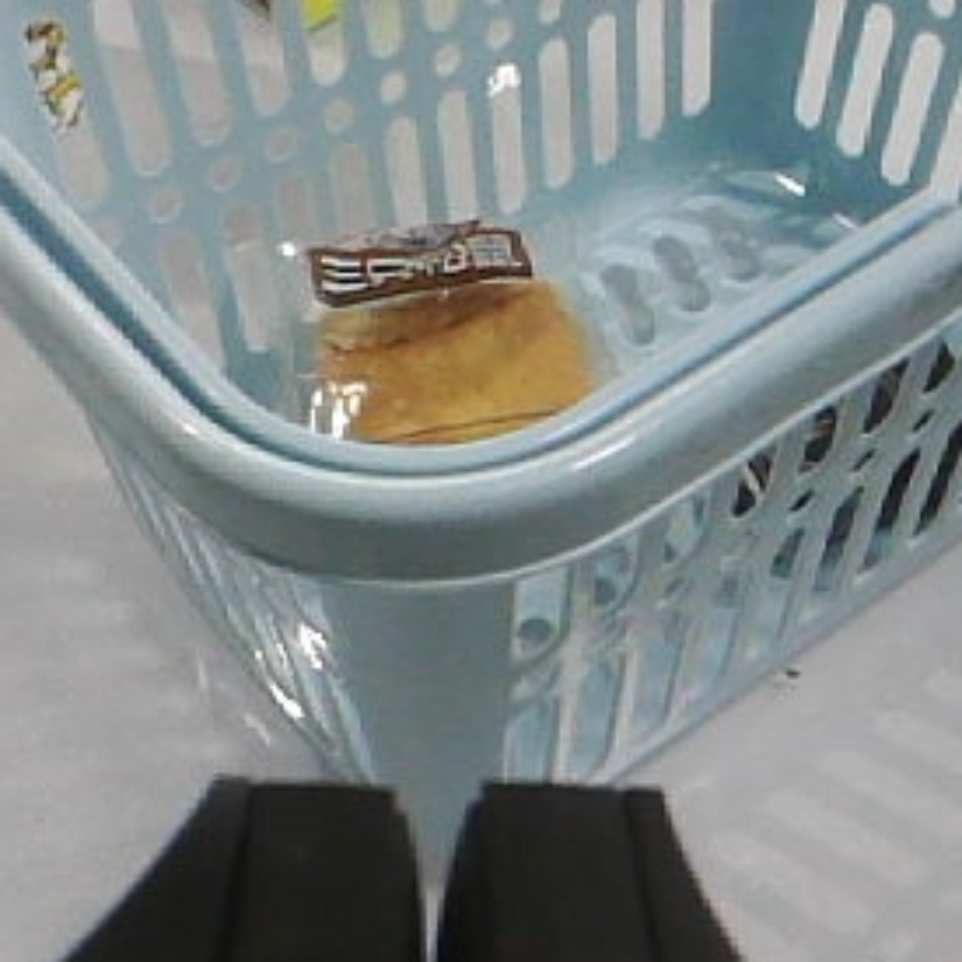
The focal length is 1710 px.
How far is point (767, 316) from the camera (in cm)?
28.8
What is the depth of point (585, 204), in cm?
55.9
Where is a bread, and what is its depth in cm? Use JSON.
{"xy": [481, 362], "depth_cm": 47.2}
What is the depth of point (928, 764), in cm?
44.4
